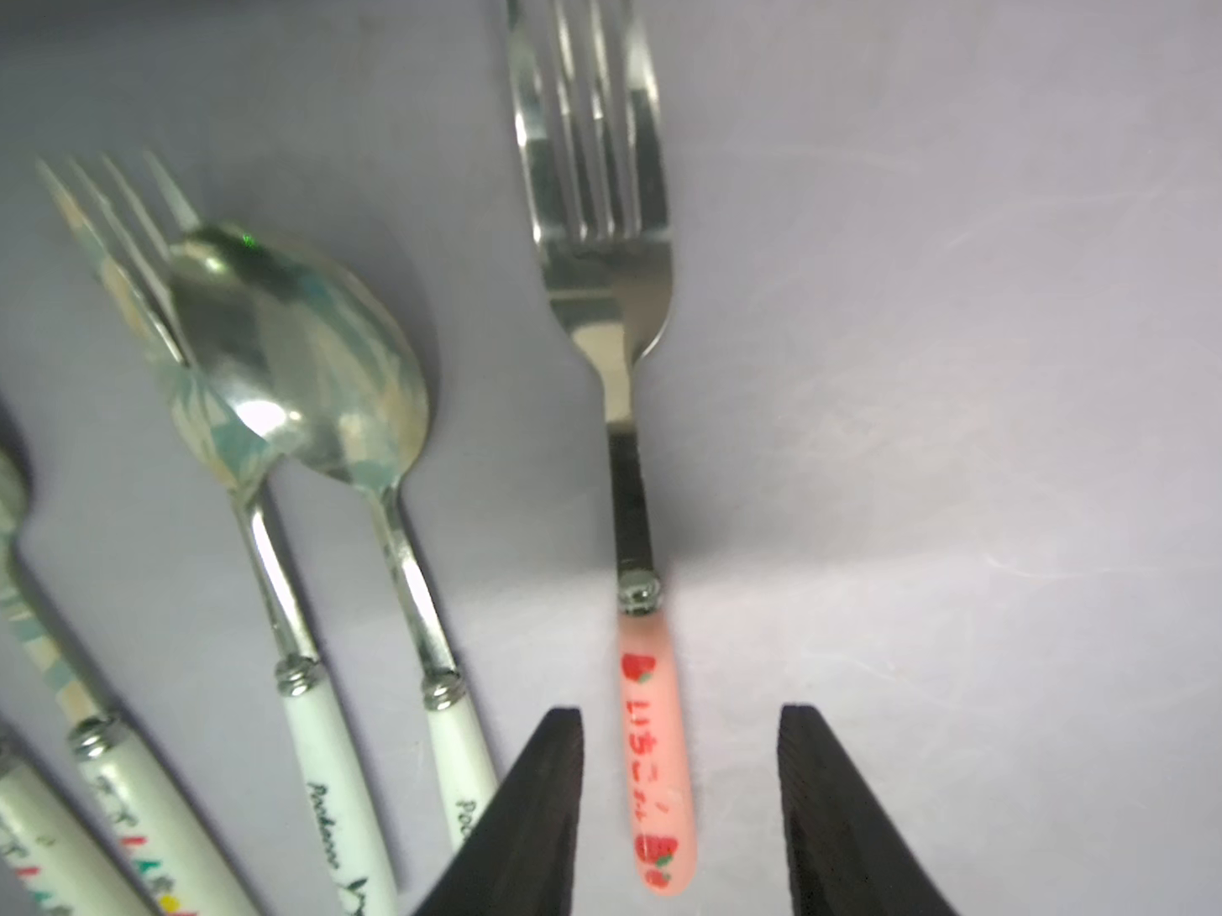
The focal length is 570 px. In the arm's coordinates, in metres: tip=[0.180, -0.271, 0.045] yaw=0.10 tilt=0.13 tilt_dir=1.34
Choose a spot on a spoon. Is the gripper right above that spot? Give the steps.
Spoon: pixel (302, 354)
Spot straight below the gripper: (675, 642)
Gap right in the picture ≈ -0.057 m
Gap up in the picture ≈ 0.058 m
Picture right, in the arm's axes = (cos(yaw), sin(yaw)) = (cos(0.10), sin(0.10)) = (0.995, 0.100)
Picture up, in the arm's axes = (-sin(yaw), cos(yaw)) = (-0.100, 0.995)
Move = gap right × picture right + gap up × picture up = -0.057 × (0.995, 0.100) + 0.058 × (-0.100, 0.995) = (-0.063, 0.052) m
New position = tip + move = (0.180, -0.271) + (-0.063, 0.052) = (0.117, -0.219) m
Distance to move = √((-0.063)² + 0.052²) = 0.082 m
Lined up (within 0.02 m)? 0.082 ≥ 0.02, so no
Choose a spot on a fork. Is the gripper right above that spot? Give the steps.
Fork: pixel (588, 148)
Spot straight below the gripper: (675, 642)
Gap right in the picture ≈ -0.013 m
Gap up in the picture ≈ 0.087 m
Picture right, in the arm's axes = (cos(yaw), sin(yaw)) = (cos(0.10), sin(0.10)) = (0.995, 0.100)
Picture up, in the arm's axes = (-sin(yaw), cos(yaw)) = (-0.100, 0.995)
Move = gap right × picture right + gap up × picture up = -0.013 × (0.995, 0.100) + 0.087 × (-0.100, 0.995) = (-0.022, 0.085) m
New position = tip + move = (0.180, -0.271) + (-0.022, 0.085) = (0.158, -0.186) m
Distance to move = √((-0.022)² + 0.085²) = 0.088 m
Lined up (within 0.02 m)? 0.088 ≥ 0.02, so no
